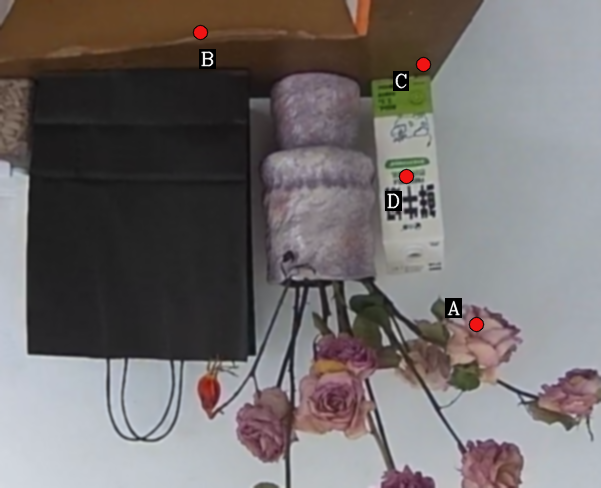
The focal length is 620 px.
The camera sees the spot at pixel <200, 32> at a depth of 46.5cm.
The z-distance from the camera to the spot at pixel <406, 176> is 71.6cm.
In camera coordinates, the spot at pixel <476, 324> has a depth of 57.1cm.
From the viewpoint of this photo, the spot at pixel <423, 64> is 69.1cm away.
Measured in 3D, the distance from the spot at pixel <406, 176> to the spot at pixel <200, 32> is 33.6cm.
